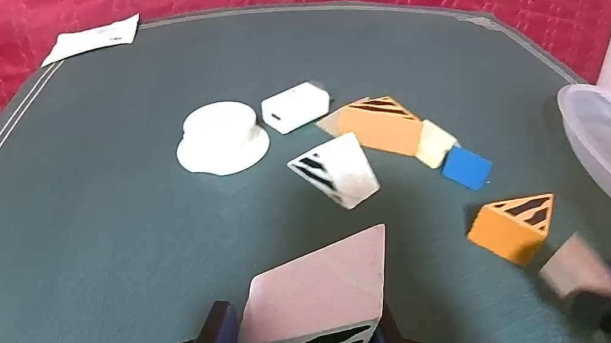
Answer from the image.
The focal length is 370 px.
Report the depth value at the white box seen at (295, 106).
about 0.267 m
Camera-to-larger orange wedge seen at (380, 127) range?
about 0.252 m
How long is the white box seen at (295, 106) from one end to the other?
about 0.054 m
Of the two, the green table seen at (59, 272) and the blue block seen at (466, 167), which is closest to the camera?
the green table
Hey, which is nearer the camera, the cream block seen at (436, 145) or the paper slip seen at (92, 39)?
the cream block
